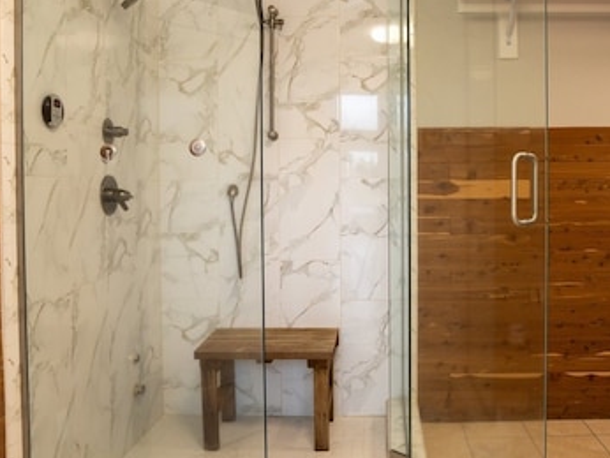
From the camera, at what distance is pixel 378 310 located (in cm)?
295

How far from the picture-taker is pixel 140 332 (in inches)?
92.7

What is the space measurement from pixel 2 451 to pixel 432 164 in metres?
1.73

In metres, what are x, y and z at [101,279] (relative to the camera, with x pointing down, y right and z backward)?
(0.18, -0.74, -2.33)

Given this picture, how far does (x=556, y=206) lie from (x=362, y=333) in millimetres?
1252

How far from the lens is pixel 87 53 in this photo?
222 centimetres

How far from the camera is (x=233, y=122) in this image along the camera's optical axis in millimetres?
2288

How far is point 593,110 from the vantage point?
2863 millimetres

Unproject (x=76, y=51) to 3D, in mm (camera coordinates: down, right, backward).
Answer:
(-647, -803, -2187)

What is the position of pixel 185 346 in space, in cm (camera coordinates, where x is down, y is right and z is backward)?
(44, -44, -234)

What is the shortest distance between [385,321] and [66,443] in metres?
1.46

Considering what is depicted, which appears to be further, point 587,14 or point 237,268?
point 587,14

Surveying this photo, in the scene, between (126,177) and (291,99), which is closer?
(126,177)

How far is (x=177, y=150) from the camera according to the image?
2216 mm

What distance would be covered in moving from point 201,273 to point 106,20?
1.01 meters

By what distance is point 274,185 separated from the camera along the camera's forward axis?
2965mm

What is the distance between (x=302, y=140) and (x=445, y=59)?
98cm

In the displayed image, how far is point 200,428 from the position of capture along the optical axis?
7.76 ft

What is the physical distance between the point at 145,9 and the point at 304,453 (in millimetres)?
1926

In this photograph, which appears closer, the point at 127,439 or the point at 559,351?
the point at 127,439

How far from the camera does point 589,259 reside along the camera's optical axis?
9.54 ft

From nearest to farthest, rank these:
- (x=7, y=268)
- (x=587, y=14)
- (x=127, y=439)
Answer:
1. (x=7, y=268)
2. (x=127, y=439)
3. (x=587, y=14)

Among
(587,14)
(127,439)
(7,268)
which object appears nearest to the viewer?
(7,268)
